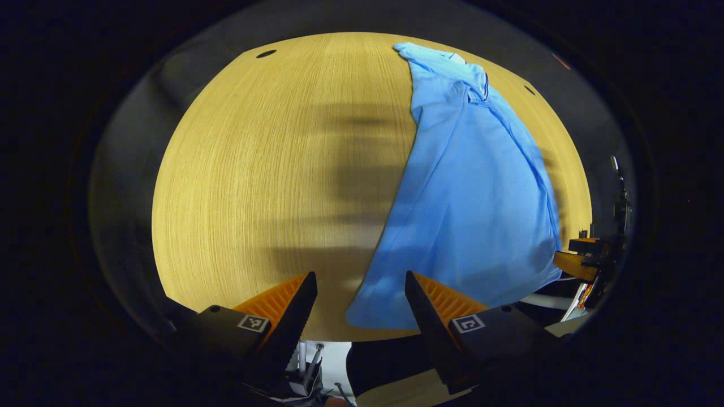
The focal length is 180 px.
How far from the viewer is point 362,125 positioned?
0.198m

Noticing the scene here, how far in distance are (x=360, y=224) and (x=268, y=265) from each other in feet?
0.376

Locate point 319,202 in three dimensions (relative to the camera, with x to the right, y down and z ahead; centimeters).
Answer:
(-4.5, -0.8, 18.4)

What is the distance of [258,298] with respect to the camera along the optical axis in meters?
0.092

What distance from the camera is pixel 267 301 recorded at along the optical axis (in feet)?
0.300

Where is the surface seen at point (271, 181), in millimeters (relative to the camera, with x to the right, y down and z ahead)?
(-103, -35, 183)

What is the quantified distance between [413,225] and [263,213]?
0.163 metres

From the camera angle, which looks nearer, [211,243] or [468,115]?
[211,243]

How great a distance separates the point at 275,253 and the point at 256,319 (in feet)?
0.380

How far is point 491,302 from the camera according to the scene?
0.555 ft

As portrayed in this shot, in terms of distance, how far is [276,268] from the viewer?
0.561ft

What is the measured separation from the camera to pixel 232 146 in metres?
0.186

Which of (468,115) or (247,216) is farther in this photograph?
(468,115)

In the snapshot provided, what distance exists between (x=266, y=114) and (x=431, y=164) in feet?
0.763

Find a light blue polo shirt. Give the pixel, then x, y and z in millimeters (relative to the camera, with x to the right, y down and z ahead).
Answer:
(469, 186), at (132, -31, 194)

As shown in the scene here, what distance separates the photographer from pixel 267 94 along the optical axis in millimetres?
201

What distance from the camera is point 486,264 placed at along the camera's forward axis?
0.592 feet

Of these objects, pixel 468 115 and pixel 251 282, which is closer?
pixel 251 282

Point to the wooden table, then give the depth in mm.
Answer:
(271, 169), 185 mm
